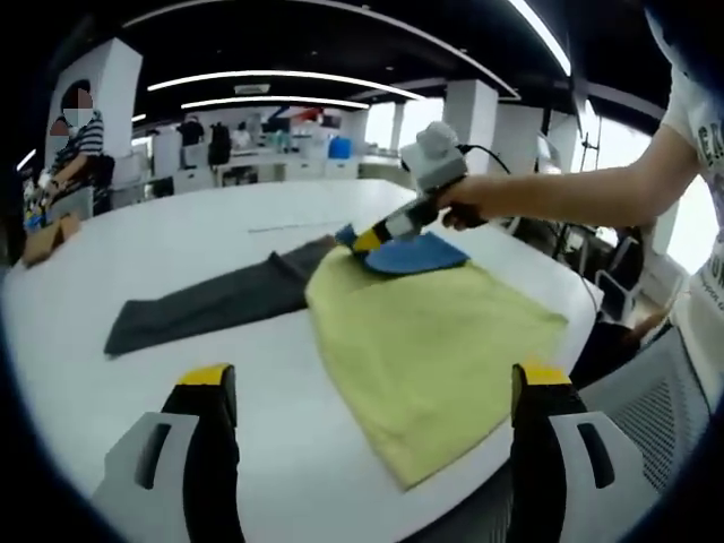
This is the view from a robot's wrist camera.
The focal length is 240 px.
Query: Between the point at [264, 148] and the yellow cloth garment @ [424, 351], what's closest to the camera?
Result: The yellow cloth garment @ [424, 351]
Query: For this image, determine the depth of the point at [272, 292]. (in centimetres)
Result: Around 30.9 centimetres
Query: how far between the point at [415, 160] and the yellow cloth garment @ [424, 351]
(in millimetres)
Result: Around 223 millimetres
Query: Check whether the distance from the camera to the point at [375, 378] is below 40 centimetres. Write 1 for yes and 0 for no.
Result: 1
